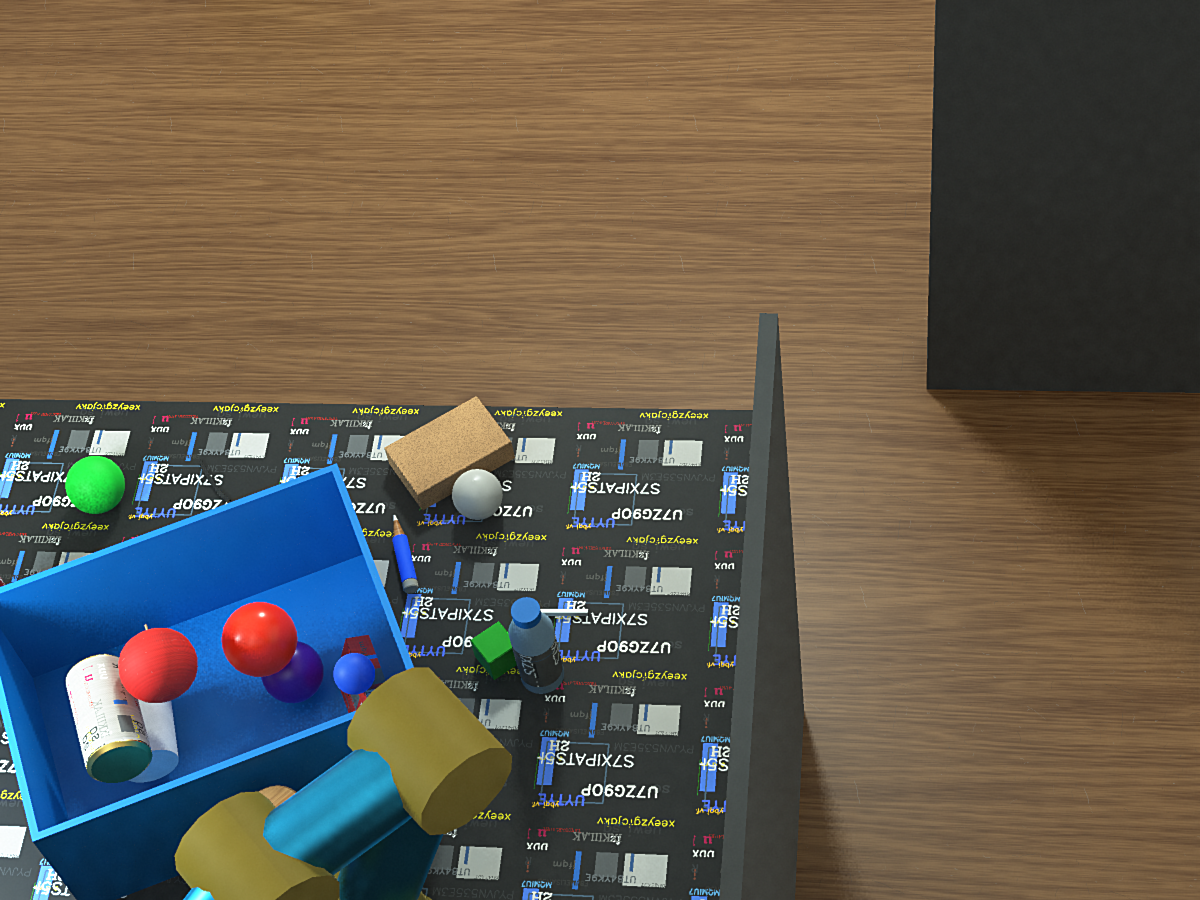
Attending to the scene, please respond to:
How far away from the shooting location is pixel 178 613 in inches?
95.28

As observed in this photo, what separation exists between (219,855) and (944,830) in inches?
53.28

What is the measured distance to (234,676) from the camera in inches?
94.00

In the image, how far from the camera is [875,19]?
389.4 centimetres

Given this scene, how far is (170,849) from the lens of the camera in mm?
2217

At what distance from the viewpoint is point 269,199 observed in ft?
12.479

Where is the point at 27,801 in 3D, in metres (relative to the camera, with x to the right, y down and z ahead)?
(-0.558, 0.342, 2.137)

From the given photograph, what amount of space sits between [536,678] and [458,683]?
97 mm

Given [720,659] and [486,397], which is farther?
[486,397]

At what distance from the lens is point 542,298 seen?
3.612 meters

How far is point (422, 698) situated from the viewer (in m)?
1.944

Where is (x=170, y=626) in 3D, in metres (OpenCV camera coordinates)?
(-0.476, 0.196, 2.433)

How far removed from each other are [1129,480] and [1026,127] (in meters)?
0.644

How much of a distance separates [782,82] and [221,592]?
1781mm

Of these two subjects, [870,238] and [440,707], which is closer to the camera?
[440,707]

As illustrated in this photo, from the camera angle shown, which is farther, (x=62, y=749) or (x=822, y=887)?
(x=822, y=887)

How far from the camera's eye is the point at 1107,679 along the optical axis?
310.6 cm
